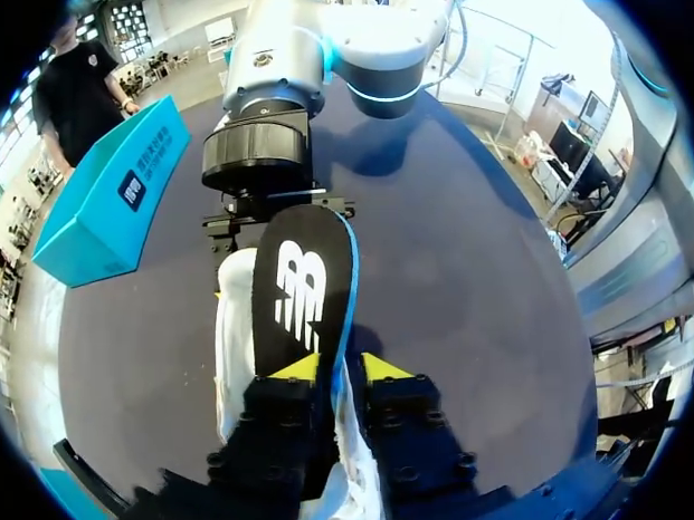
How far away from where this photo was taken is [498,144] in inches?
68.02

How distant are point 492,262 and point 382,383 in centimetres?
24.6

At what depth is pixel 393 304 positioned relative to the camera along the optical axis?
0.24 metres

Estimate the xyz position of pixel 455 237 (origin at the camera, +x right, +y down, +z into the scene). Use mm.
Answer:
(136, -29, 275)

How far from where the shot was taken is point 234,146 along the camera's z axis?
0.349ft

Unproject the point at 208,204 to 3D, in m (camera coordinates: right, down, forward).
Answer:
(-0.210, -0.085, 0.309)

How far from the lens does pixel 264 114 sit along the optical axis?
15.1cm

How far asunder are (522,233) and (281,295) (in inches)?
13.43

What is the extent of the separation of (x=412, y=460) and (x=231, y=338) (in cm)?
14.1

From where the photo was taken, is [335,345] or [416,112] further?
[416,112]

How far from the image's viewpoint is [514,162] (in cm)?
161.1

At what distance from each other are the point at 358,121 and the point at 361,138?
0.07m

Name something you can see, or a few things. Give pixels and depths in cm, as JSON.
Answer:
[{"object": "insole", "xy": [294, 287], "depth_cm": 12.0}]

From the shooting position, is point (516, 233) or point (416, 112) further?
point (416, 112)

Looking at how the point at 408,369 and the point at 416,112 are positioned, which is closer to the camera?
the point at 408,369

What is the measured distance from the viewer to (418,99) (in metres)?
0.48

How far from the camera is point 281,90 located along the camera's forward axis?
0.15 metres

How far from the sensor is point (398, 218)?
11.34 inches
